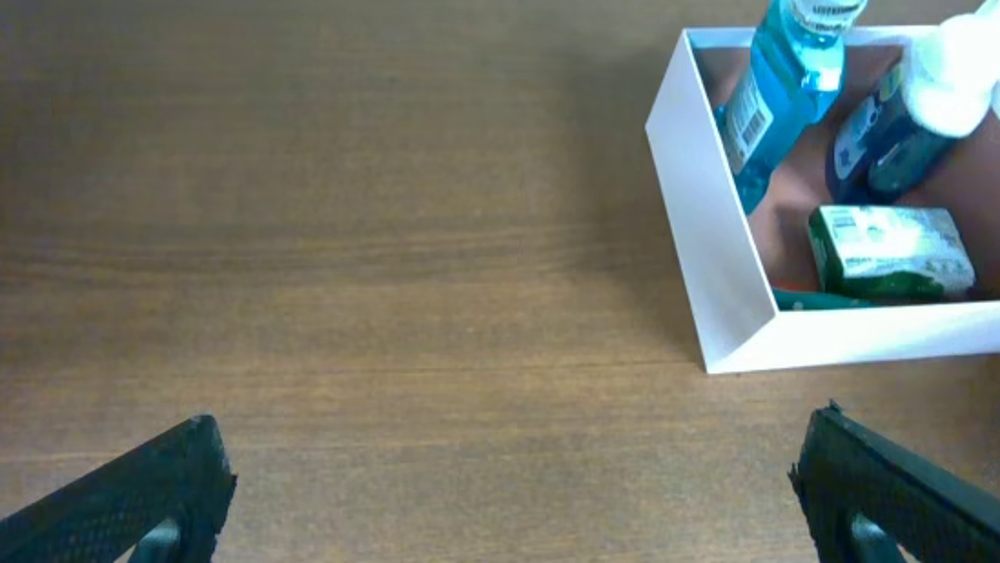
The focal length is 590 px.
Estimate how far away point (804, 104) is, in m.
0.310
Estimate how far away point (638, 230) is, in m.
0.400
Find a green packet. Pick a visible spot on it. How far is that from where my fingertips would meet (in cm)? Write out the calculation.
Where the fingertips would meet: pixel (512, 445), depth ≈ 9.5 cm
Green packet: pixel (887, 250), depth ≈ 36.8 cm
Forward = object depth − fingertip depth = 36.8 − 9.5 = 27.3 cm
Right of the fingertips ≈ 23.2 cm
Down from the fingertips ≈ -2.5 cm
Total distance = √(forward² + right² + down²) = √(27.3² + 23.2² + (-2.5)²) = 35.9 cm
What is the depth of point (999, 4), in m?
0.298
